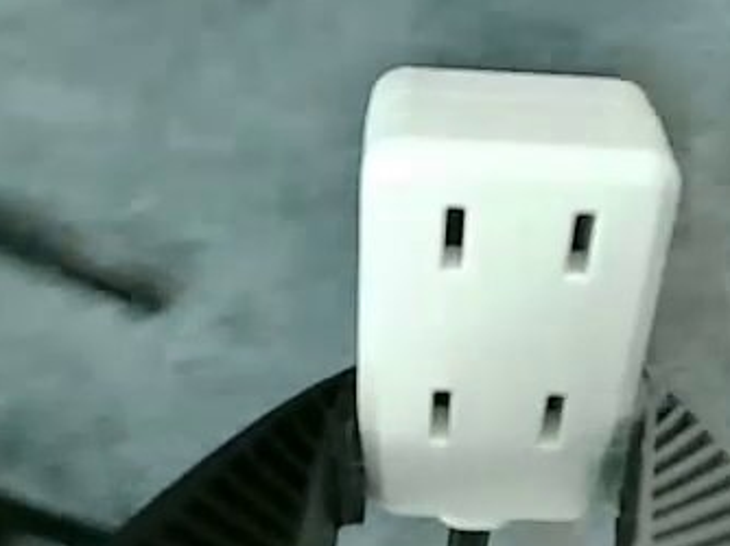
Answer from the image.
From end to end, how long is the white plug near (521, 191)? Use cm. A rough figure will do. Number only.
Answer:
5
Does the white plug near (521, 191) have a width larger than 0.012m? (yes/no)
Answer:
yes
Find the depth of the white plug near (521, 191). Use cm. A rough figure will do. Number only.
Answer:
9
